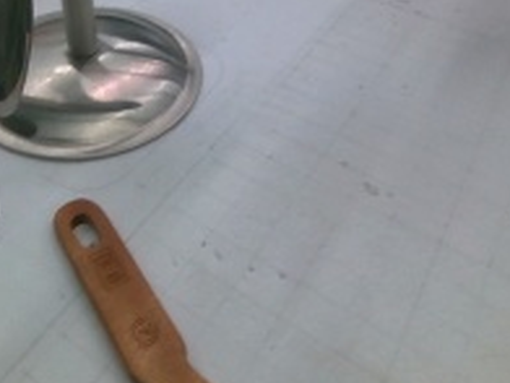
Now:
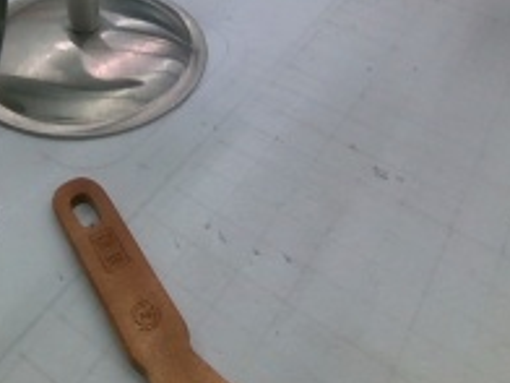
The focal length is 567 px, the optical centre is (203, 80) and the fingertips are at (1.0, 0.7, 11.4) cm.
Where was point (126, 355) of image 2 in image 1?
[126, 371]
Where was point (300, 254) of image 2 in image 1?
[294, 269]
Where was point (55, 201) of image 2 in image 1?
[56, 222]
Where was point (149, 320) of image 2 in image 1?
[148, 337]
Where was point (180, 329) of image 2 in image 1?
[178, 345]
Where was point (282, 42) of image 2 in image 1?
[275, 63]
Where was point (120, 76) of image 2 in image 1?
[119, 98]
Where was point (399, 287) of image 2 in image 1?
[390, 301]
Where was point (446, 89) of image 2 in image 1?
[435, 106]
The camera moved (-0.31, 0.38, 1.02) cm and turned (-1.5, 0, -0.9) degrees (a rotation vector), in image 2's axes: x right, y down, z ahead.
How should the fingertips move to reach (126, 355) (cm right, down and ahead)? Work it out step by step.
In image 1: (126, 371)
Lens distortion: small
With the camera's turn undone = (126, 371) rotated by (1.5, 0, 0.9) degrees = (123, 351)
Disparity in y = 351 - 355 = -4 px, too small to triangulate
Estimated depth ≈ 21.6 cm
Right of the camera = (x - centre x) * depth / focal length = (126 - 203) * 21.6 / 567 = -2.9 cm
Down from the camera = (y - centre y) * depth / focal length = (355 - 80) * 21.6 / 567 = 10.5 cm
From the fingertips = (right, down, depth) - fingertips = (-2.9, 10.5, 21.6) - (1.0, 0.7, 11.4) = (-3.9, 9.8, 10.2) cm
Between the fingers? no
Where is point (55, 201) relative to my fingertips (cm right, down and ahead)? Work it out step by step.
In image 1: (56, 222)
Lens distortion: small
With the camera's turn undone = (56, 222) rotated by (1.5, 0, 0.9) degrees = (55, 204)
Disparity in y = 204 - 201 = 3 px, too small to triangulate
Estimated depth ≈ 25.8 cm
Right of the camera = (x - centre x) * depth / focal length = (55 - 203) * 25.8 / 567 = -6.7 cm
Down from the camera = (y - centre y) * depth / focal length = (201 - 80) * 25.8 / 567 = 5.5 cm
From the fingertips = (right, down, depth) - fingertips = (-6.7, 5.5, 25.8) - (1.0, 0.7, 11.4) = (-7.7, 4.8, 14.4) cm
Between the fingers? no
